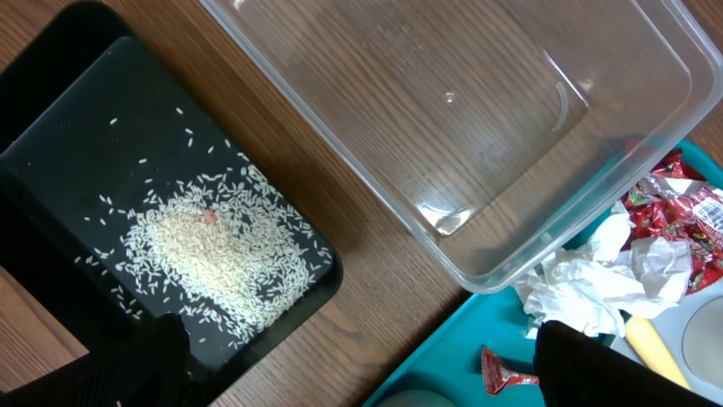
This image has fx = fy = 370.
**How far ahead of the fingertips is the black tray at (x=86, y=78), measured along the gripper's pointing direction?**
9.1 in

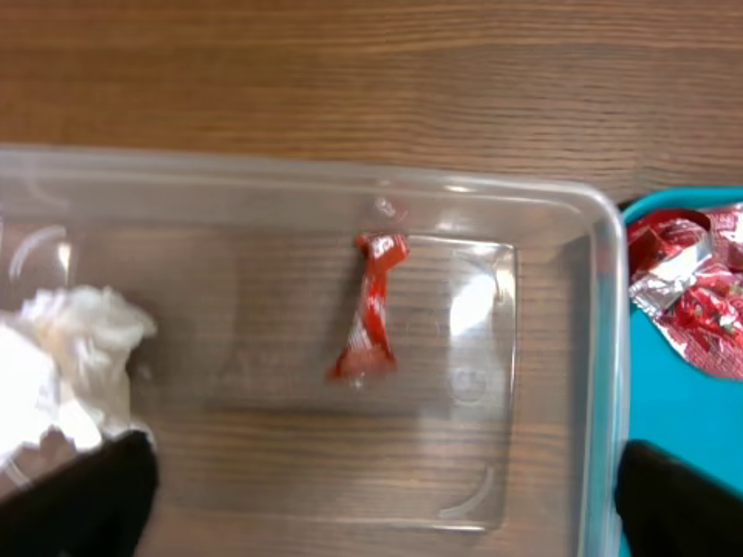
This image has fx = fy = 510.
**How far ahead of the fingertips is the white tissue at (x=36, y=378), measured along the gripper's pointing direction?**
4.3 in

